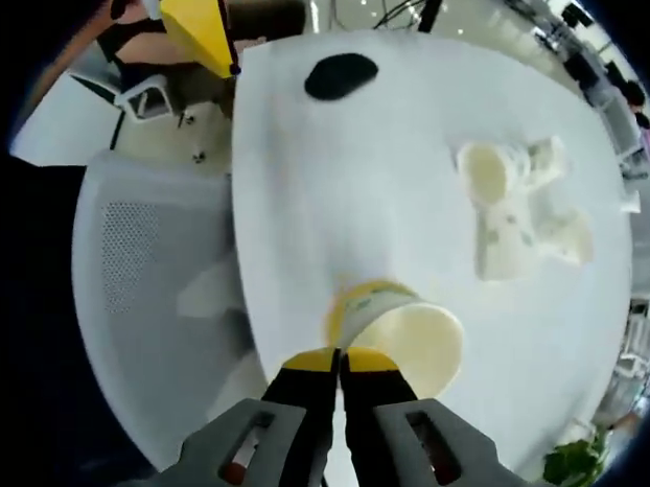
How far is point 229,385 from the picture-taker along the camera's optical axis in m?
0.237

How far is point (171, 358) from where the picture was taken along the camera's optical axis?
17.3 centimetres

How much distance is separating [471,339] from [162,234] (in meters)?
0.360

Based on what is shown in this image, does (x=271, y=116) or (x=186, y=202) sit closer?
(x=186, y=202)

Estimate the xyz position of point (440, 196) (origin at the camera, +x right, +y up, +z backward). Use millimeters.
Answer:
(127, 53, -218)

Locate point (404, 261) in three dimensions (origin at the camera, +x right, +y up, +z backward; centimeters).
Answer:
(8.2, -1.9, -21.7)

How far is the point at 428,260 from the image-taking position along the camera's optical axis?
0.215m

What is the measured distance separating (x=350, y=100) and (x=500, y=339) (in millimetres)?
362

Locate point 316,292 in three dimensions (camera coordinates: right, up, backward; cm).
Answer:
(-0.9, -5.0, -22.2)

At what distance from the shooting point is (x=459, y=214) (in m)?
0.215

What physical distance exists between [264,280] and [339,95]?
0.235 metres

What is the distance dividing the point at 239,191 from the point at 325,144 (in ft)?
0.360

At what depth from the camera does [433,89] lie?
22.5cm

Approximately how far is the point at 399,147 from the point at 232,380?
14.39 inches

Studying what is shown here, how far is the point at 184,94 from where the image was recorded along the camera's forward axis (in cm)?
51.3

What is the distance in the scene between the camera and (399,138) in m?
0.224

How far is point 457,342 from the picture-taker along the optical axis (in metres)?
0.090

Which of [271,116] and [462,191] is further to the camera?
[271,116]

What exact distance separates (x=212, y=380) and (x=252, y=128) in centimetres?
32.4

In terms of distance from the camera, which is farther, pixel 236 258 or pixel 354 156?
pixel 236 258

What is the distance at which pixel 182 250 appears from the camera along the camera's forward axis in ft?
0.653
